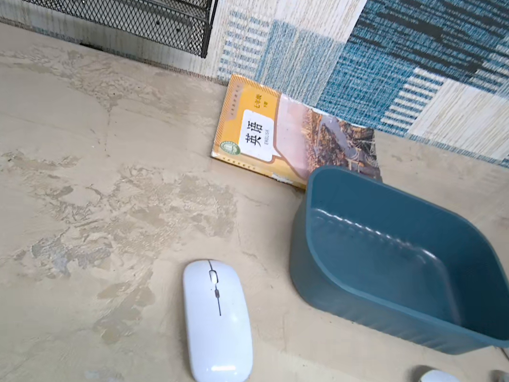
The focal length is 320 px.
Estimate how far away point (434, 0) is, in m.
0.48
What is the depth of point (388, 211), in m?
0.40
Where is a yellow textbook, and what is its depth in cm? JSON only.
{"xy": [279, 138], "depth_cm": 46.9}
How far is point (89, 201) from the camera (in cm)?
32.9
